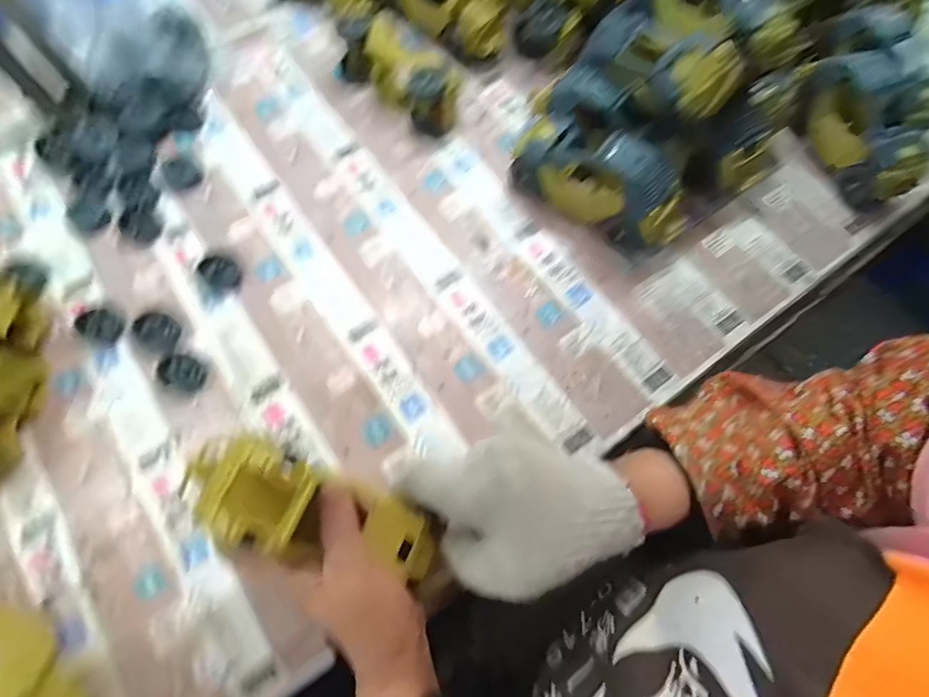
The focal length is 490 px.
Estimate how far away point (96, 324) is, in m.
0.422
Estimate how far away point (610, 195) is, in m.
0.425
